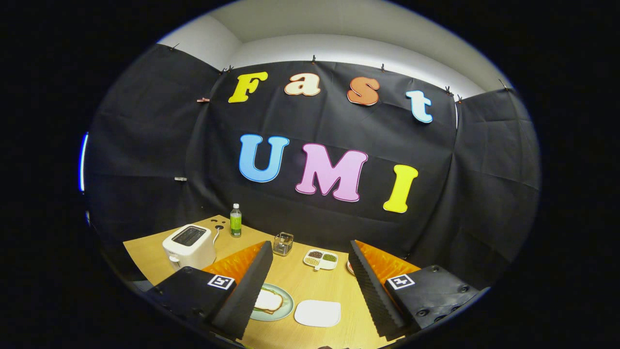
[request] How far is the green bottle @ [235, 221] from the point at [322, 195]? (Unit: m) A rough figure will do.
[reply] It comes to 0.49 m.
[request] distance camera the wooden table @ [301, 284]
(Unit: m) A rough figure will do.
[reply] Around 0.48 m.
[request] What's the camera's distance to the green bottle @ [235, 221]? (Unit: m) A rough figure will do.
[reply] Around 0.73 m.
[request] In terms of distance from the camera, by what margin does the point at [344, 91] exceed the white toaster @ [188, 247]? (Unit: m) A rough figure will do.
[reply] The gap is 0.46 m.
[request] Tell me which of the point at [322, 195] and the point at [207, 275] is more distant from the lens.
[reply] The point at [322, 195] is the farther one.
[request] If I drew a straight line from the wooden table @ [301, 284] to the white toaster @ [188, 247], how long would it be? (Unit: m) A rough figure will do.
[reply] roughly 0.43 m
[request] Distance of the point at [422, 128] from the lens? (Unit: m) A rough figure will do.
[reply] 0.72 m from the camera.
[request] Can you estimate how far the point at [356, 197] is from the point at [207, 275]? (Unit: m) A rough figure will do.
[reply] The distance is about 0.80 m.
